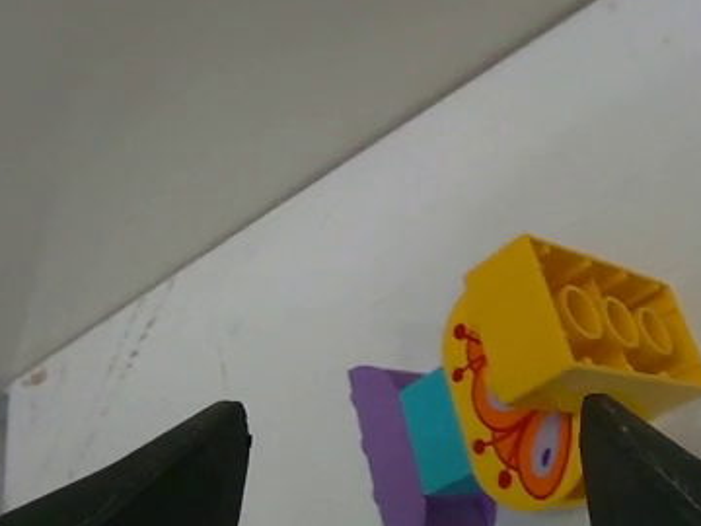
Input: Relative to the camera, is the point at (88, 398) nearer than the point at (125, 223)?
Output: no
Input: Relative to the camera, is the point at (503, 262) nearer than the point at (700, 197)?
Output: yes
Input: Relative to the camera, is the point at (302, 351) nearer than the point at (353, 32)?
Output: no
Input: Based on this photo, what's the distance between the point at (353, 32) and the point at (34, 419)?
Output: I'd say 400 mm.
Input: Depth to the point at (34, 419), please.
Output: Somewhere near 536 mm.
Input: Based on this photo, what's the distance between the point at (503, 262) and the point at (88, 398)?
Output: That's roughly 375 mm.
Input: Tell me the distance between the point at (302, 351) and the point at (700, 197).
Output: They're about 173 mm apart.
